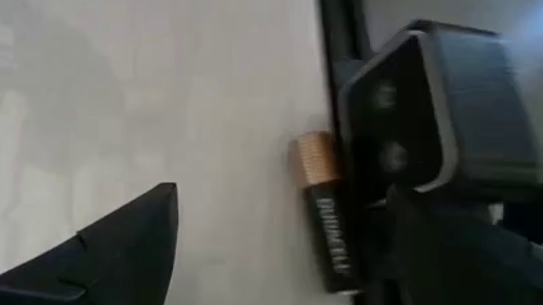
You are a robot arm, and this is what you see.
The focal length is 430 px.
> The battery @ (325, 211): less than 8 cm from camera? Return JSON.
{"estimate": false}
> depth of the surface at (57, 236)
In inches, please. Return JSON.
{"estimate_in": 4.7}
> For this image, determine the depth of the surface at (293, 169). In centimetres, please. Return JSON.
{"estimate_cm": 14.9}
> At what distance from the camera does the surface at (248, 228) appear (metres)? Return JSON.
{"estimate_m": 0.138}
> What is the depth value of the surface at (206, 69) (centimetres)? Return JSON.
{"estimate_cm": 15.2}
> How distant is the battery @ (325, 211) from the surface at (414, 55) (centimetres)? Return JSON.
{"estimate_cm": 5.4}
